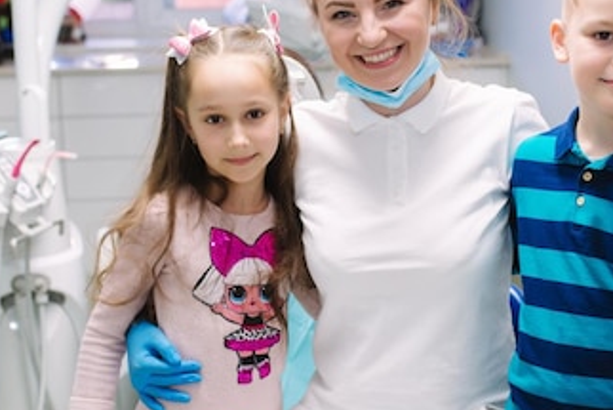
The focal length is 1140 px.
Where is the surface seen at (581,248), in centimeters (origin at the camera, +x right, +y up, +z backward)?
(30, -5, -123)

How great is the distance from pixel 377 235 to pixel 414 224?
48 mm

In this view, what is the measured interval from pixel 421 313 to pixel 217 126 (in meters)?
0.34

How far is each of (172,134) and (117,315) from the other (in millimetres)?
247

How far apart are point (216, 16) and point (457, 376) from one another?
3.02 m

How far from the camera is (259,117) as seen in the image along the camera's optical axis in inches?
55.8

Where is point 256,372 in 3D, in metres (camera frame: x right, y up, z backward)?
(-0.06, -0.22, -1.48)

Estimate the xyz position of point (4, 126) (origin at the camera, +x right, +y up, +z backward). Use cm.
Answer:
(-93, 24, -358)

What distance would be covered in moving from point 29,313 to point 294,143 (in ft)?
3.00

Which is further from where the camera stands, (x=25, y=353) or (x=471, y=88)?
(x=25, y=353)

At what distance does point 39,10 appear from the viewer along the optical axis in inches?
93.3

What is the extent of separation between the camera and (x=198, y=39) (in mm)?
1445

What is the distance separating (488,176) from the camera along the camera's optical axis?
56.3 inches

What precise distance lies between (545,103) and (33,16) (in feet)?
5.24

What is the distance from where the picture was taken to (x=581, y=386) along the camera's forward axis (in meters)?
1.24

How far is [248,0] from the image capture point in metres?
3.30

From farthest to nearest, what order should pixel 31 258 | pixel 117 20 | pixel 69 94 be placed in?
pixel 117 20, pixel 69 94, pixel 31 258

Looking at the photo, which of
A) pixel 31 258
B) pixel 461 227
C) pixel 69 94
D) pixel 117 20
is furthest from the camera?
pixel 117 20

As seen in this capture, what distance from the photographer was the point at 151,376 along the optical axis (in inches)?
56.6

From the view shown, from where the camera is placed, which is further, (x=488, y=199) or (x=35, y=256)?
(x=35, y=256)

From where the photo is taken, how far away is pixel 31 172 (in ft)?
6.77

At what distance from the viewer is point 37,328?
88.3 inches

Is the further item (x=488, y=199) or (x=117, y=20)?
(x=117, y=20)
